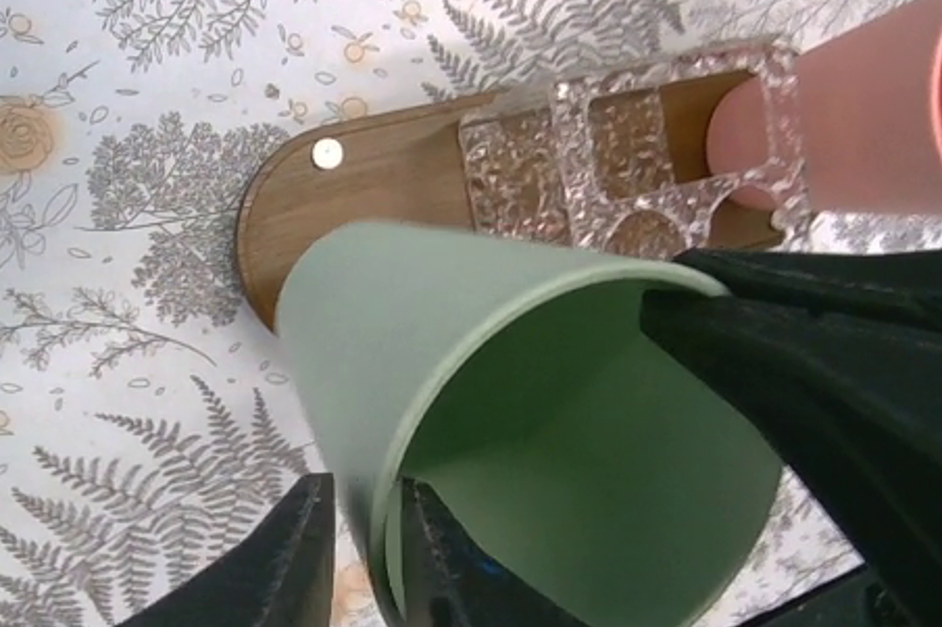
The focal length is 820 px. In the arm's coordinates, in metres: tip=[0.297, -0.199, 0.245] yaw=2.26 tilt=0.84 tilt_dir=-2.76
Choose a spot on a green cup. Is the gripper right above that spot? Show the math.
Green cup: at (461, 353)
Spot straight below the gripper: (209, 395)
Offset right in the image ≈ 0.007 m
Offset up in the image ≈ 0.027 m
Image right, in the arm's axes = (cos(yaw), sin(yaw)) = (cos(2.26), sin(2.26)) = (-0.636, 0.772)
Image up, in the arm's axes = (-sin(yaw), cos(yaw)) = (-0.772, -0.636)
Move = offset right × image right + offset up × image up = 0.007 × (-0.636, 0.772) + 0.027 × (-0.772, -0.636) = (-0.025, -0.012) m
Target = tip + move = (0.297, -0.199) + (-0.025, -0.012) = (0.272, -0.211) m
Distance to move = √((-0.025)² + (-0.012)²) = 0.028 m
Lined up (within 0.02 m)? 0.028 ≥ 0.02, so no
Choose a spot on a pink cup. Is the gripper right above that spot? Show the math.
Pink cup: at (928, 103)
Spot straight below the gripper: (209, 395)
Offset right in the image ≈ 0.211 m
Offset up in the image ≈ 0.105 m
Image right, in the arm's axes = (cos(yaw), sin(yaw)) = (cos(2.26), sin(2.26)) = (-0.636, 0.772)
Image up, in the arm's axes = (-sin(yaw), cos(yaw)) = (-0.772, -0.636)
Move = offset right × image right + offset up × image up = 0.211 × (-0.636, 0.772) + 0.105 × (-0.772, -0.636) = (-0.215, 0.096) m
Target = tip + move = (0.297, -0.199) + (-0.215, 0.096) = (0.082, -0.103) m
Distance to move = √((-0.215)² + 0.096²) = 0.235 m
Lined up (within 0.02 m)? 0.235 ≥ 0.02, so no
